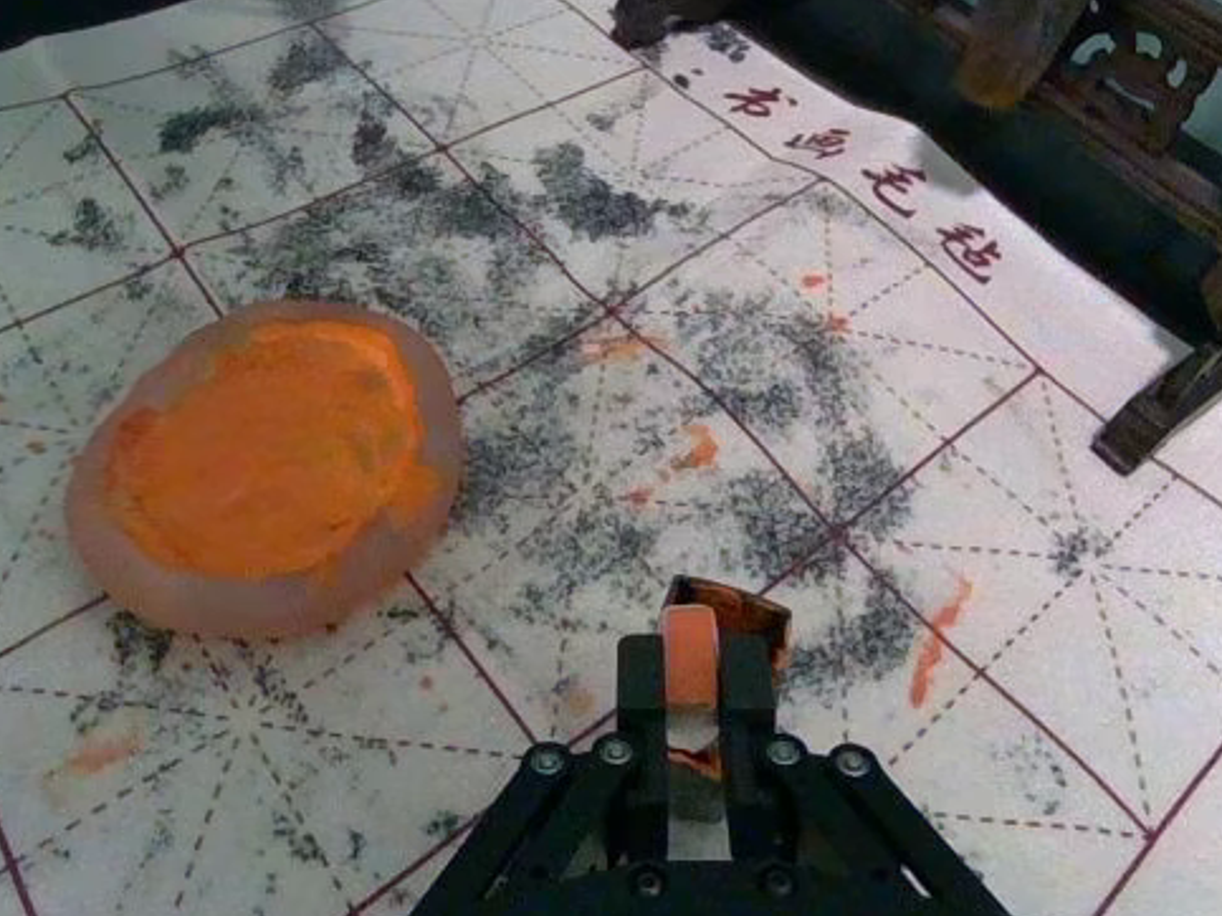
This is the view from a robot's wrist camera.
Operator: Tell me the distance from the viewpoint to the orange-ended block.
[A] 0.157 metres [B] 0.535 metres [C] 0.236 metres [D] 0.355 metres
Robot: [A]
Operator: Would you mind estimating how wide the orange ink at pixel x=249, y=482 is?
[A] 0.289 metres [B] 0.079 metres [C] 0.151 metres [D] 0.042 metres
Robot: [B]
